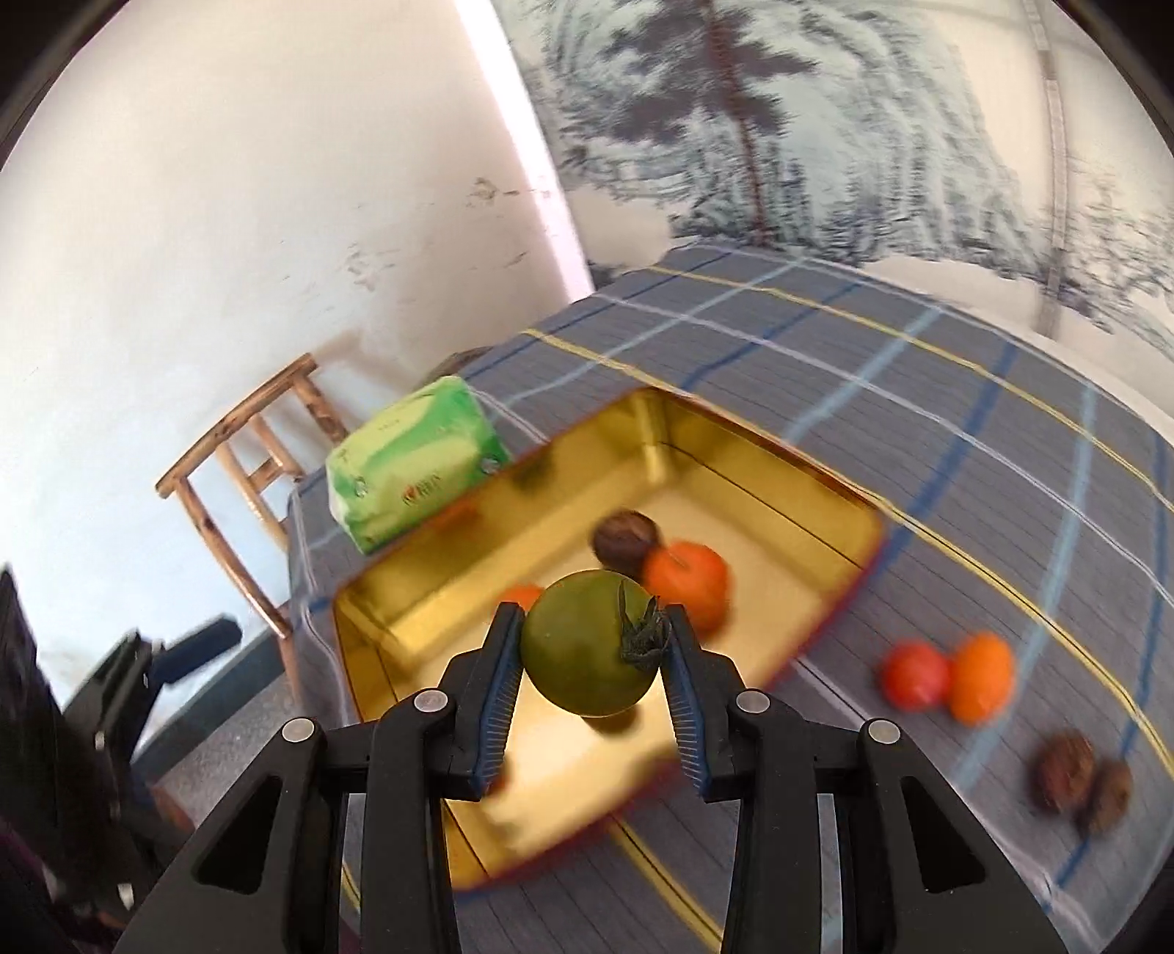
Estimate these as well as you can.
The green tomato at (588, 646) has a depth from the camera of 9.9 centimeters.
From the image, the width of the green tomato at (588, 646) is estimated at 3.5 centimeters.
